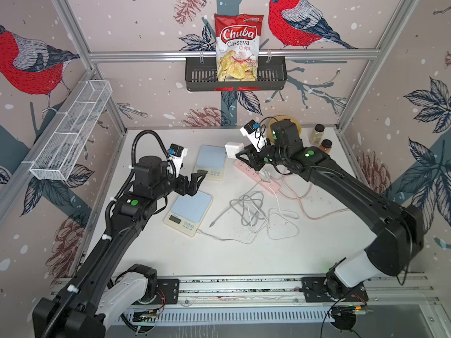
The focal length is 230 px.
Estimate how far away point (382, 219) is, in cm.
44.1
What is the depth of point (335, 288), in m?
0.65
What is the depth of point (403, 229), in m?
0.42
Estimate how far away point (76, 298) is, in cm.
39.6
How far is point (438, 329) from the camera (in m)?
0.68
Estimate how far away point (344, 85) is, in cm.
111.9
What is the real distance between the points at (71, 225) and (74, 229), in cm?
2.2
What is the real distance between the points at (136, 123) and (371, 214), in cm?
113.4
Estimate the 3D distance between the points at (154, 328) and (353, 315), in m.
0.61
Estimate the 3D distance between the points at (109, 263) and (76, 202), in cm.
56.3
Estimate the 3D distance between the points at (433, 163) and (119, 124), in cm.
133.5
